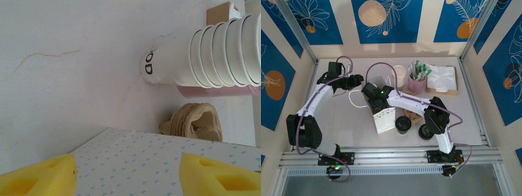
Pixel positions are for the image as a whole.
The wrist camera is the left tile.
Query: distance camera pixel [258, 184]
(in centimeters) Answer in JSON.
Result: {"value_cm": 6.6}
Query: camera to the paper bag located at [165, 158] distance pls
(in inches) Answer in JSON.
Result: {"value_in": 7.1}
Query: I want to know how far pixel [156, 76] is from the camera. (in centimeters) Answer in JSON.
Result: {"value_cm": 33.7}
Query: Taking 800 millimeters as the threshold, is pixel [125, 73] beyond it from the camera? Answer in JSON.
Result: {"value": false}
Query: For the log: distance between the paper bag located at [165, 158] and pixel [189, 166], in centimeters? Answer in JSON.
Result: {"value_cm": 10.3}
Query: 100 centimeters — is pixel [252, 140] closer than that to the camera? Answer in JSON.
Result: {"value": true}
